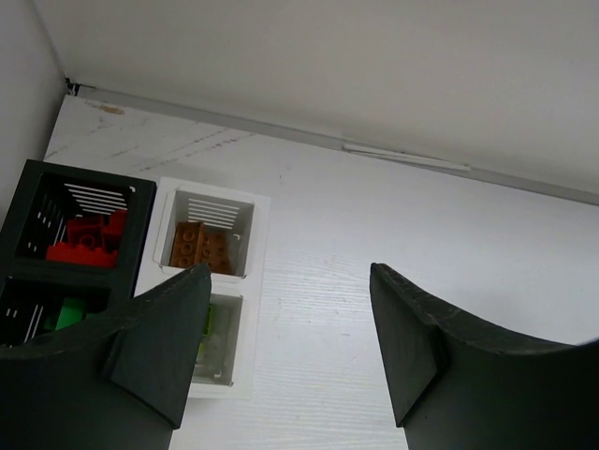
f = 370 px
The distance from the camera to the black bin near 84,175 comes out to 32.1 centimetres.
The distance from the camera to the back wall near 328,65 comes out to 45.0 centimetres.
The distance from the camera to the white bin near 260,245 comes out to 35.0 centimetres.
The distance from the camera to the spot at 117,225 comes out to 36.6 centimetres.
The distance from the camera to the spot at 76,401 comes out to 6.3 centimetres.
